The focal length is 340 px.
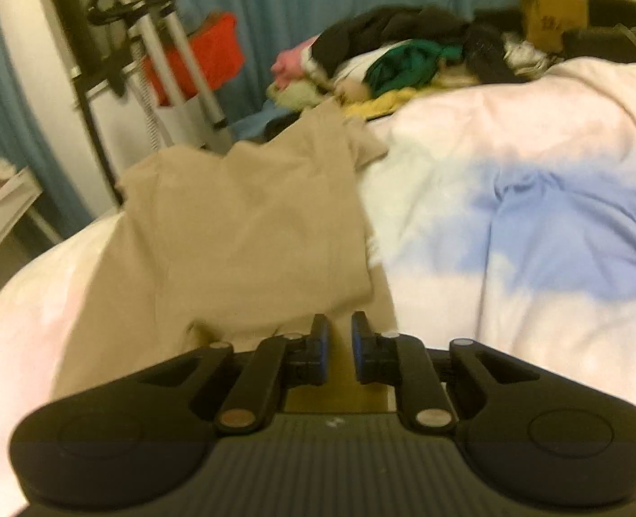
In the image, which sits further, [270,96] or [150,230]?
[270,96]

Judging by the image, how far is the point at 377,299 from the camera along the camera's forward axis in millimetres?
162

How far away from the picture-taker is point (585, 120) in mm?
229

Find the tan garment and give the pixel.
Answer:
[241, 233]

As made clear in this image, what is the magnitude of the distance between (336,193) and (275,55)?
3.778 feet

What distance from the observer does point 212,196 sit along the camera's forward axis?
24.0 cm

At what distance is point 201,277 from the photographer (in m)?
0.18

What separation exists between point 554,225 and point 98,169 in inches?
67.79

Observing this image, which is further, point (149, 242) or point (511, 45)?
point (511, 45)

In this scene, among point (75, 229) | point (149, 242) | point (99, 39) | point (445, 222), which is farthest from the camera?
point (75, 229)

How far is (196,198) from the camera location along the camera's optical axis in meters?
0.24

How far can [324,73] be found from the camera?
84.9 cm

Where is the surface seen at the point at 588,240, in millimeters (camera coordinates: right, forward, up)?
(166, 156, 9)

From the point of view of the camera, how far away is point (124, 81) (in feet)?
3.60

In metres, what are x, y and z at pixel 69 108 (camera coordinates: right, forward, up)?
(-1.161, 1.110, 0.668)

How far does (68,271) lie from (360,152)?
343 mm

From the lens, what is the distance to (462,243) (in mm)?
189

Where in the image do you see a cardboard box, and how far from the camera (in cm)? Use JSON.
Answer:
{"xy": [552, 11], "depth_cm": 79.6}

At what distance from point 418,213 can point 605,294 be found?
13.3 centimetres
